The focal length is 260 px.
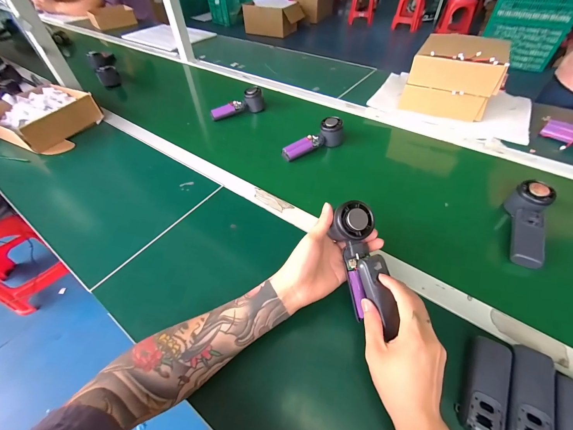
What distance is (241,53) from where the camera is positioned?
108.7 cm

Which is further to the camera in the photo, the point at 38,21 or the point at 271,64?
the point at 271,64

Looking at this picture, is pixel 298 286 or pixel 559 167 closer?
pixel 298 286

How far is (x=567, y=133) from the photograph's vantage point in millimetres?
610

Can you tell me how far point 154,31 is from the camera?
1.335m

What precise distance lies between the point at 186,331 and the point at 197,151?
1.027m

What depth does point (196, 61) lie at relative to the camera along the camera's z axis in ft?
3.425

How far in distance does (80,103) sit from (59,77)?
0.165 meters

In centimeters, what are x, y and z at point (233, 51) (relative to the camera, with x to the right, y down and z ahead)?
(-22.5, -68.9, 110.6)

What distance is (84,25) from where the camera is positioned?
143.3 centimetres

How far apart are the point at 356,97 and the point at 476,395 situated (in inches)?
32.31

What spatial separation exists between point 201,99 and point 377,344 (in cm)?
120.5

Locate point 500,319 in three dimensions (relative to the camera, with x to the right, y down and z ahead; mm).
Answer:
(304, 148, 372)

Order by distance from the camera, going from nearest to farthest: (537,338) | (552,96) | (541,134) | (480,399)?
(480,399) < (537,338) < (541,134) < (552,96)

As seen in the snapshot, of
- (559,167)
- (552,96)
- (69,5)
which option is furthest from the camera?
(69,5)

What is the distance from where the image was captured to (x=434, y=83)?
65.6 centimetres

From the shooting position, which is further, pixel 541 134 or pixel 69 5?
pixel 69 5

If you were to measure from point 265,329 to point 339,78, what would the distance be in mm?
923

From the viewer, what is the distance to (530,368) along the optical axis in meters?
0.313

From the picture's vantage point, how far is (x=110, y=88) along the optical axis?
3.020 feet

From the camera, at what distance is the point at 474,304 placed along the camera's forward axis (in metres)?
0.384

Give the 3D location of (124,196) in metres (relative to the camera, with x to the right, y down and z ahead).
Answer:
(-0.521, -0.059, 0.842)

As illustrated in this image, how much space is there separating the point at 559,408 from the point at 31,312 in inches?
65.44
